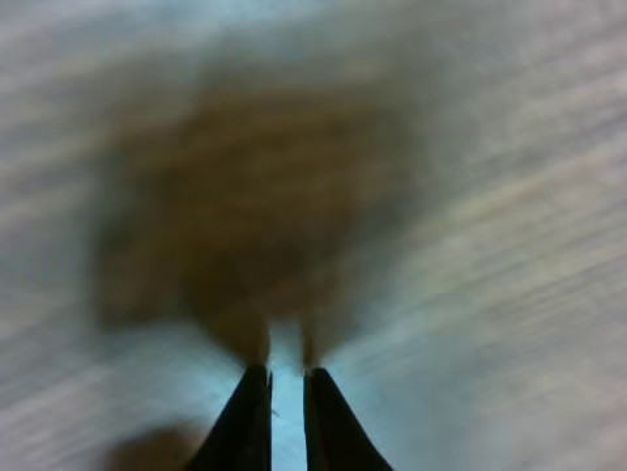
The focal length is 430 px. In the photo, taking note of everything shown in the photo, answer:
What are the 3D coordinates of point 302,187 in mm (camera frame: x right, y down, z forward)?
(-2, -10, 87)

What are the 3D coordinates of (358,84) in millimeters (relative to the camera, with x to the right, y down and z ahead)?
(9, -29, 82)

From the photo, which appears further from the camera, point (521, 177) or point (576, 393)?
point (576, 393)

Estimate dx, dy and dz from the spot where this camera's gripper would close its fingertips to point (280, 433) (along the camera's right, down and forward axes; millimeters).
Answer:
(-5, 16, 13)

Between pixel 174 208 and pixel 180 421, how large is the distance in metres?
0.054

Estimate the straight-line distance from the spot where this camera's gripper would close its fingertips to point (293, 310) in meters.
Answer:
0.018

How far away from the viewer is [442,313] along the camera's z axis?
0.102 m

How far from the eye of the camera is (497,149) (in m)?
0.090

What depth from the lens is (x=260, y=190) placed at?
0.086 meters

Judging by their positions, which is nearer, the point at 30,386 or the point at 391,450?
the point at 30,386

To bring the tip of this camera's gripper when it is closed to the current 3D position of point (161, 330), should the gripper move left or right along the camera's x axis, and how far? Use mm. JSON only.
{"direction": "left", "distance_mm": 31}

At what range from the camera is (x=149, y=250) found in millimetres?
87

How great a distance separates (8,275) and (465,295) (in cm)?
10.0

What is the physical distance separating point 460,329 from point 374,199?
4.1 cm

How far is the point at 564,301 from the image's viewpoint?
106 millimetres

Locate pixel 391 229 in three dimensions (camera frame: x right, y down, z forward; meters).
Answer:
(0.017, -0.001, 0.093)

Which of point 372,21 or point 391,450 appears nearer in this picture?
point 372,21

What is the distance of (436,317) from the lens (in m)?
0.102

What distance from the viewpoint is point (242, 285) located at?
93 millimetres

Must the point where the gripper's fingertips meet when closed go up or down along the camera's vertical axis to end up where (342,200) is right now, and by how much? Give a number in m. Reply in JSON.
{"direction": "up", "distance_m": 0.042}

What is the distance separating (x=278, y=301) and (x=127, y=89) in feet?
0.173

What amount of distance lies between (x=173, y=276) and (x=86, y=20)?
0.051m

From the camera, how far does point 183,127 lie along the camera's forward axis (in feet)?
0.262

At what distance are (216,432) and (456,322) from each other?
6.4 cm

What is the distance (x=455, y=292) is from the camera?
10.1cm
